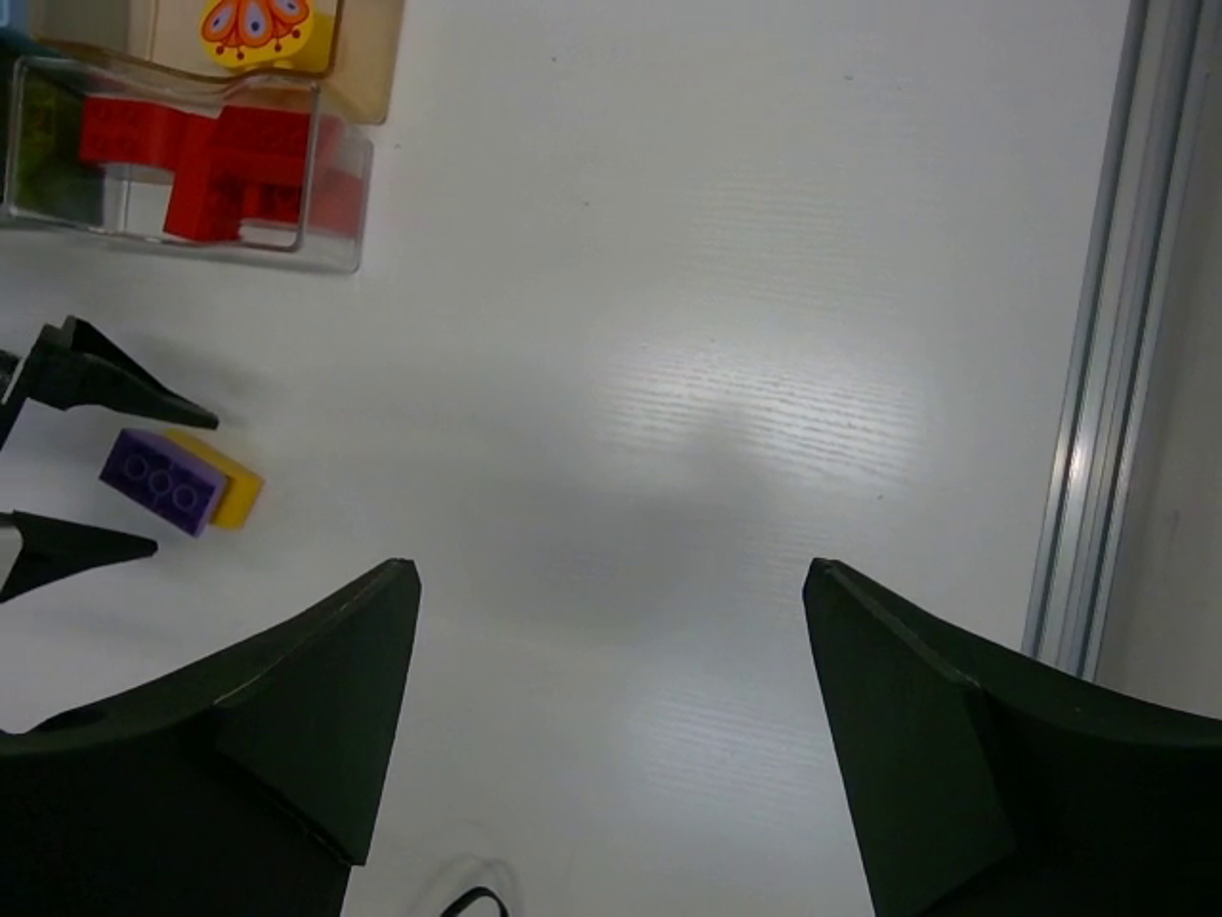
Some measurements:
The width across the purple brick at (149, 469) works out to three centimetres.
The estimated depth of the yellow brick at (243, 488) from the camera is forty-two centimetres.
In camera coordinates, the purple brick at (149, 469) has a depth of thirty-nine centimetres.
